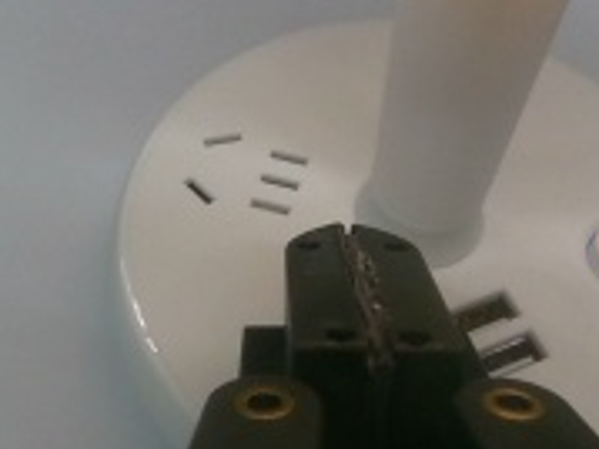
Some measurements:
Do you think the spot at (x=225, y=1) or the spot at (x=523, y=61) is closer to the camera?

The nearer one is the spot at (x=523, y=61).

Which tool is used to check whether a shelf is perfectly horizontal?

A spirit level

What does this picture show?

A black gripper is held over a rounded white base that has power socket slots, two rectangular ports and an upright white post.

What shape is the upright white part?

It is shaped like a cylinder.

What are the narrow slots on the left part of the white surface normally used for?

Plugging in electrical devices

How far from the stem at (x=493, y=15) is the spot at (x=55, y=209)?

roughly 0.125 m

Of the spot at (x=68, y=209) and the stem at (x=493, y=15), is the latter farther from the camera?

No.

